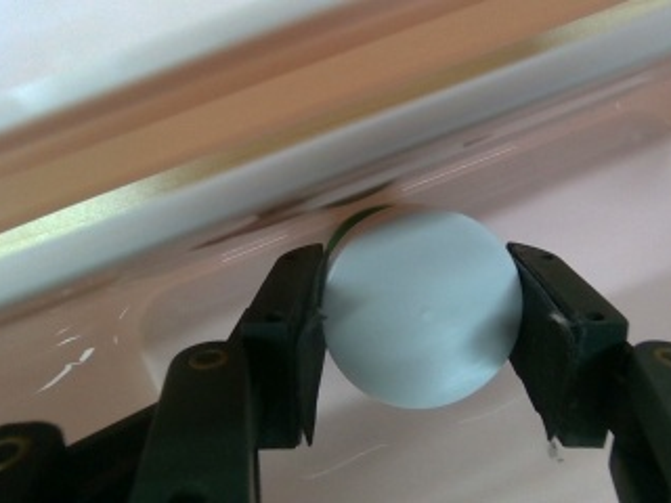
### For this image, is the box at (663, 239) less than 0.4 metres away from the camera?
Yep

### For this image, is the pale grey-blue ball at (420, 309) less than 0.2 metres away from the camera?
Yep

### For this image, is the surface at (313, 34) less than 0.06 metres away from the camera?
Nope

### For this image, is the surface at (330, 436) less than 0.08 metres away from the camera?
Nope

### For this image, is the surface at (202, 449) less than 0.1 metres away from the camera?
Yep

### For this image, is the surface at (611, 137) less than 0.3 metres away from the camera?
Yep

